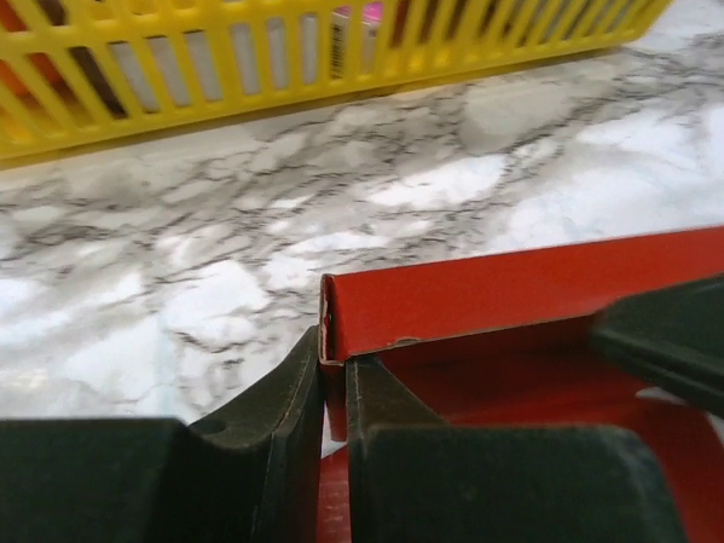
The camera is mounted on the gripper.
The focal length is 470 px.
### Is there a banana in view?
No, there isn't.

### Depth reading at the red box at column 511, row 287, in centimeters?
12.2 centimeters

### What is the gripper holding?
It is gripping the edge of a red cardboard box or lid.

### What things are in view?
A yellow slatted basket with items in it, a red cardboard box or lid, a marble-patterned surface and black gripper fingers are in view.

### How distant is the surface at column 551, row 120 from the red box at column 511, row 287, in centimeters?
18.0 centimeters

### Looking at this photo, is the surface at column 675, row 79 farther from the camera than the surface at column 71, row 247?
Yes

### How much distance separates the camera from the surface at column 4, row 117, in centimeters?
20.2 centimeters

